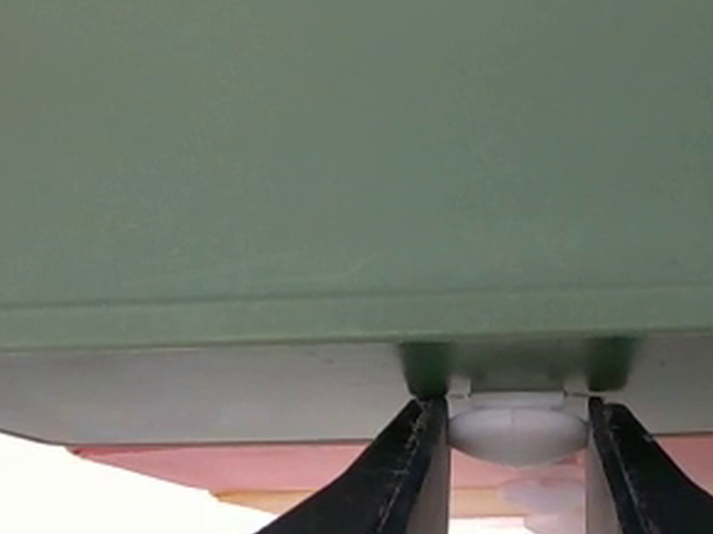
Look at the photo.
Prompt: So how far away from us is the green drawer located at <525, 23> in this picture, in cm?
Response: 12.8 cm, roughly.

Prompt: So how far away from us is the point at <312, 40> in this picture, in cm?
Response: 13.4 cm, roughly.

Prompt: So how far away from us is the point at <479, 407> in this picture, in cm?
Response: 13.9 cm, roughly.

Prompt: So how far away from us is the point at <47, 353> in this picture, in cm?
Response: 12.9 cm, roughly.

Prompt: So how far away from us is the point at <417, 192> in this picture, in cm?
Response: 12.4 cm, roughly.

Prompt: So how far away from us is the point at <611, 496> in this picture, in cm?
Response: 10.1 cm, roughly.

